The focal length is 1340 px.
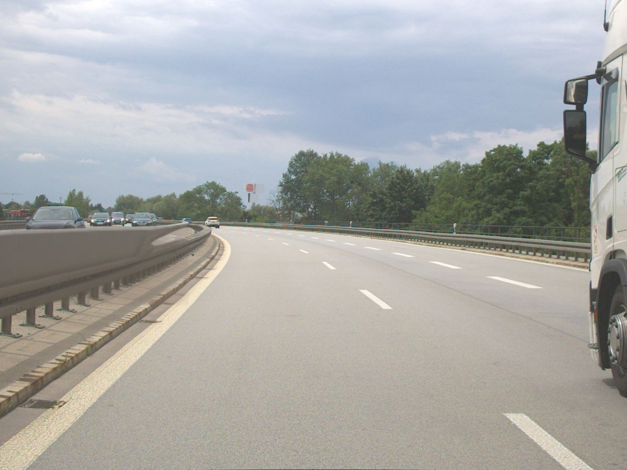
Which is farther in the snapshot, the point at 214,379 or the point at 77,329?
the point at 77,329

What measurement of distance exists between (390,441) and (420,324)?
392 inches

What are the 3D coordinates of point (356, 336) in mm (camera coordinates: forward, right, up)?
(17026, 550, -1275)

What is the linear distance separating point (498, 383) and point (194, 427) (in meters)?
3.67

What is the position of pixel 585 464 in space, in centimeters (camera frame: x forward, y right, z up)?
(830, 168, -141)

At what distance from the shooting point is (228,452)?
875cm

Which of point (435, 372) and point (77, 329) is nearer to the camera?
point (435, 372)

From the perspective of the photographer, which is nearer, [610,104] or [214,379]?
[610,104]

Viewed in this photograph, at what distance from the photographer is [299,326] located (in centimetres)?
1848

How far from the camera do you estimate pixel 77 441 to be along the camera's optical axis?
9.17 metres

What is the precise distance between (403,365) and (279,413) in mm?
3629

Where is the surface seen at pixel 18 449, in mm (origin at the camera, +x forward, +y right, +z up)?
(8804, -1937, -1397)

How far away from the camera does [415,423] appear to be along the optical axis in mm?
9950

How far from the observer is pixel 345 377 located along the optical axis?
12618 millimetres

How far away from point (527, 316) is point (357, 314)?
2.59 m

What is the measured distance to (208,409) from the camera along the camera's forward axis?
10.6 m

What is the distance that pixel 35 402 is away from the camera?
10.8 m

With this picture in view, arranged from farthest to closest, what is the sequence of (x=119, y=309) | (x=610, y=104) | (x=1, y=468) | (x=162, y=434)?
(x=119, y=309)
(x=610, y=104)
(x=162, y=434)
(x=1, y=468)

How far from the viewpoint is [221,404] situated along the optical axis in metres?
10.8

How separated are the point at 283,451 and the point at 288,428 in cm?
102

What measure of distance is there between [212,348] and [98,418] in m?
5.33

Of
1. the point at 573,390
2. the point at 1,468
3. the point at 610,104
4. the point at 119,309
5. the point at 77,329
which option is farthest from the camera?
the point at 119,309

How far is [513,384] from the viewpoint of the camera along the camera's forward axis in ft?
40.3
